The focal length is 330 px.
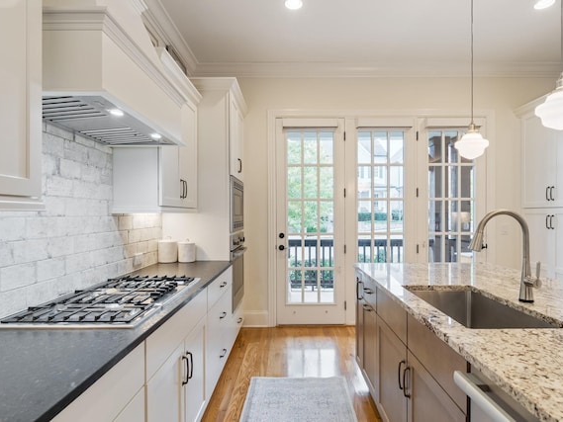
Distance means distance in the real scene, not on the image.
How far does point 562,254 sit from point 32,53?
4.11m

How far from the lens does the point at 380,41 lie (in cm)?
313

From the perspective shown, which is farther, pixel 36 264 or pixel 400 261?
pixel 400 261

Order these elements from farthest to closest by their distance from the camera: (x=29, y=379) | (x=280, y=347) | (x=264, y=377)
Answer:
(x=280, y=347) → (x=264, y=377) → (x=29, y=379)

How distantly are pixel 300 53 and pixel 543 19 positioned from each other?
214 centimetres

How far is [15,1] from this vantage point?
1.00 meters

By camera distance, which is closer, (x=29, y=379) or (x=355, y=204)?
(x=29, y=379)

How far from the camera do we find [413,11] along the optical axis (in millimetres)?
2675

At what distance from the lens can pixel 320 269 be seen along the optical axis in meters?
3.72

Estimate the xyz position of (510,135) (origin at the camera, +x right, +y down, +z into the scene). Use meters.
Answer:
(2.58, -0.85, 3.65)

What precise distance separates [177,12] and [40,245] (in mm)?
2142

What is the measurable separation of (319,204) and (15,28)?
9.85 feet

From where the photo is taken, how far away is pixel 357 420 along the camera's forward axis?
80.1 inches

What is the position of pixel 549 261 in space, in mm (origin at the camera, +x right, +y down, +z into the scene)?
(2694, 507, 3237)

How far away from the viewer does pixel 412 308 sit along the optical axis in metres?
1.36

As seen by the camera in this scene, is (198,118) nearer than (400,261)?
Yes

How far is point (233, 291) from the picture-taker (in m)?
2.94

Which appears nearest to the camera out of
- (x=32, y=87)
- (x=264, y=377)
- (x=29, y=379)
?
(x=29, y=379)

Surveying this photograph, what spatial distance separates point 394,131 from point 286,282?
209 centimetres

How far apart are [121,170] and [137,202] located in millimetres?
243

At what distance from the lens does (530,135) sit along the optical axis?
3.46 meters

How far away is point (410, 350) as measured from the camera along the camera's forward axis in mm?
1449

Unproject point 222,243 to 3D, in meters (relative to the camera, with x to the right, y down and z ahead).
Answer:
(-0.52, 0.29, 2.94)
